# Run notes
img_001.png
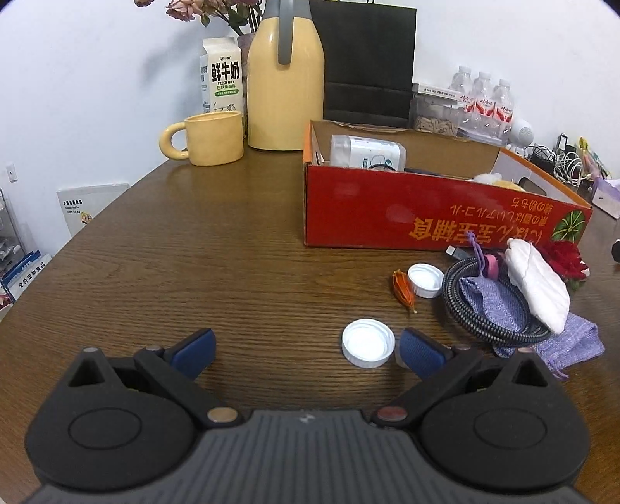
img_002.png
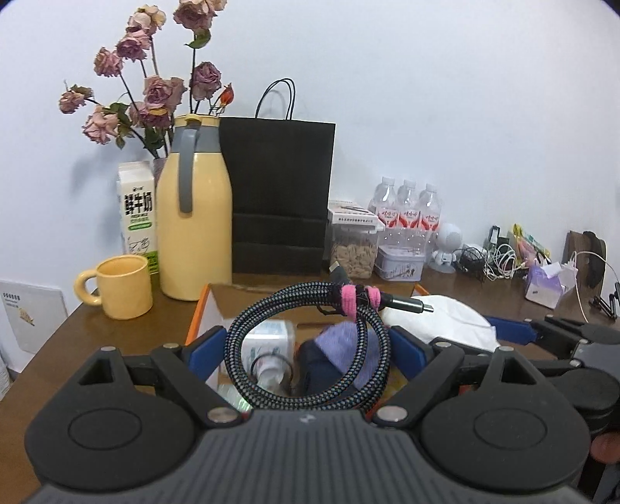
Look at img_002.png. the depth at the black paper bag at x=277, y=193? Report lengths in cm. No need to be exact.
58 cm.
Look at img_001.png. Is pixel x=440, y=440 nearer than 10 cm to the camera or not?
yes
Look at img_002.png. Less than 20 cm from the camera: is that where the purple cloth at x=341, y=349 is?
no
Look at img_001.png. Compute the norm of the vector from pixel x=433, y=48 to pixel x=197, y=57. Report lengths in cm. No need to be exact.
Around 60 cm, point to point.
